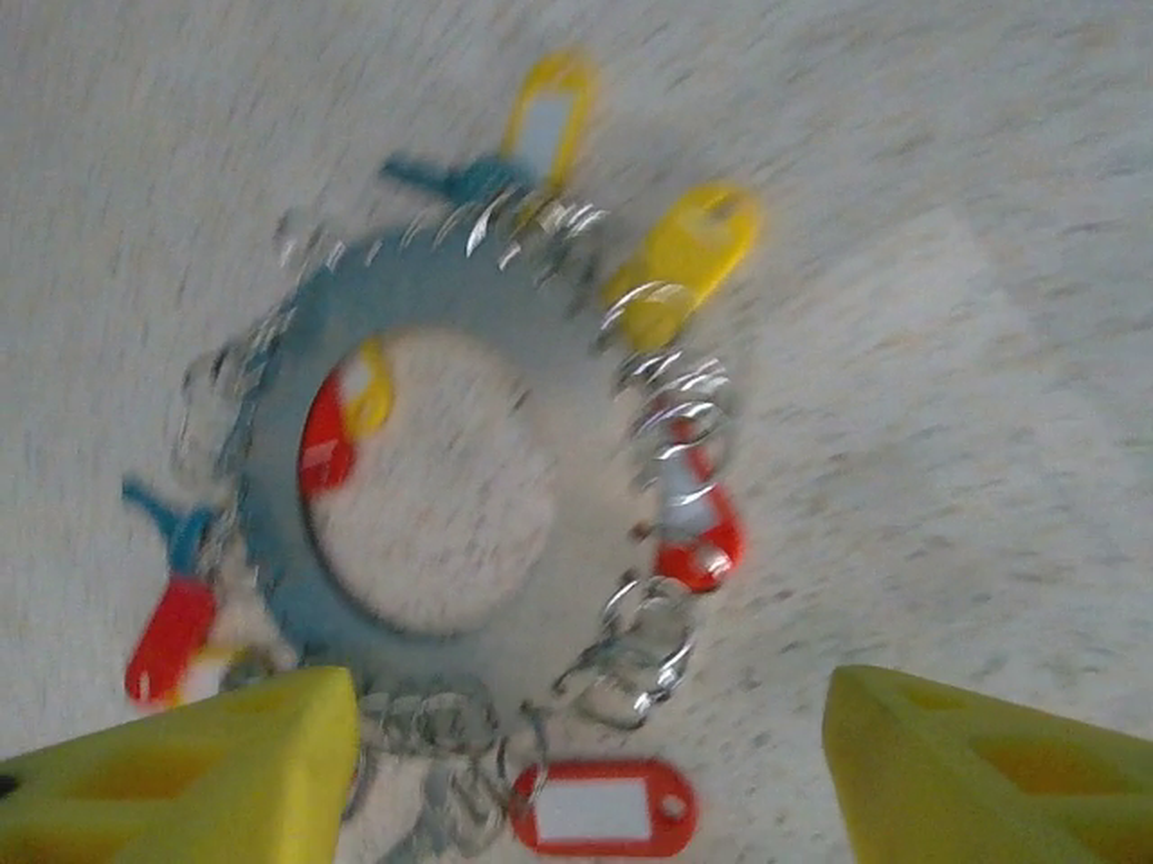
In OpenGL-style texture coordinates with v = 0 at the bottom of the image, which has the greater v, the yellow tag seen at (707, 233) or the red tag seen at (595, 809)?
the yellow tag
A graduated filter darkens the photo progressively toward its bottom edge. Which of the yellow tag seen at (707, 233) or the red tag seen at (595, 809) gets darkened more?
the red tag
To push the metal plate seen at (382, 288) off the farther of the photo's left and right edges, which side of it do I poke, left or right?
left
Viewed in portrait after an anticlockwise quarter-turn, does the metal plate seen at (382, 288) lie toward the top or bottom?
bottom
